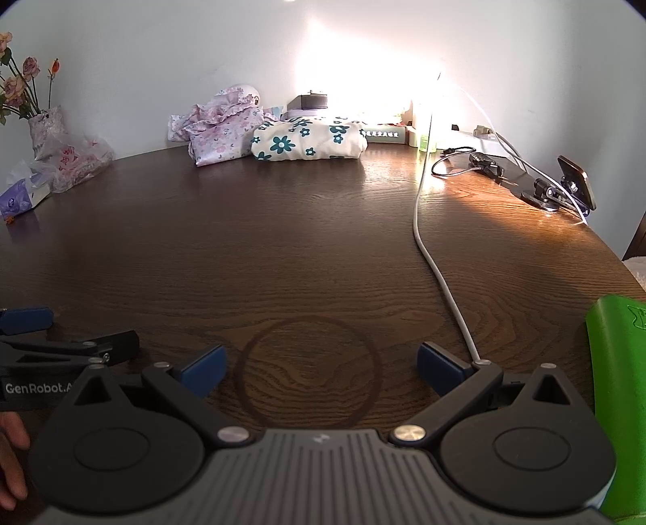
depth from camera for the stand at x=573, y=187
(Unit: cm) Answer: 30.9 centimetres
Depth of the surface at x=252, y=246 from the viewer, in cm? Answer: 26.3 centimetres
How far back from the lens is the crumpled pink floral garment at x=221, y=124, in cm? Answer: 47.9 centimetres
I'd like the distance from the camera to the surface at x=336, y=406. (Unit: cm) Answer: 14.1 centimetres
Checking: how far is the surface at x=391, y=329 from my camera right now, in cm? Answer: 18.1 centimetres
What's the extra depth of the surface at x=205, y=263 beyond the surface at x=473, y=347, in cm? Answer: 8.1 centimetres
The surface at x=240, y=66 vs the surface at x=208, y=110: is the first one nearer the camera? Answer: no
